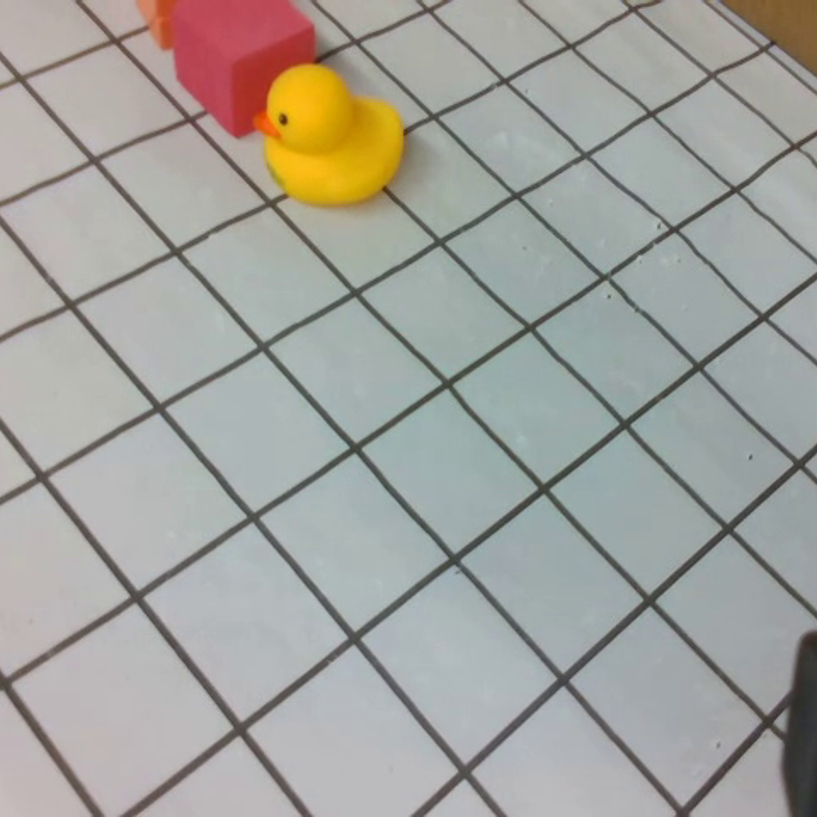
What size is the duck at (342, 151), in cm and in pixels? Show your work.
Real span ≈ 4.9 cm
Edge pixels: (265, 104), (388, 180)
Apparent span = √((388 − 265)² + (180 − 104)²) = 145 px
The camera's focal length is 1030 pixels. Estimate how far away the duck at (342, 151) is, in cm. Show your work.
Distance from the camera = focal length × real span / apparent span = 1030 × 4.9 / 145 = 34.8 cm
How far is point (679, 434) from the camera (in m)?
0.355
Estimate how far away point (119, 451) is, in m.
0.317
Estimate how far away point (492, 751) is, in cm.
29.2
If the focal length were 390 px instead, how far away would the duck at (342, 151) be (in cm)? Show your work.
Distance from the camera = focal length × real span / apparent span = 390 × 4.9 / 145 = 13.2 cm
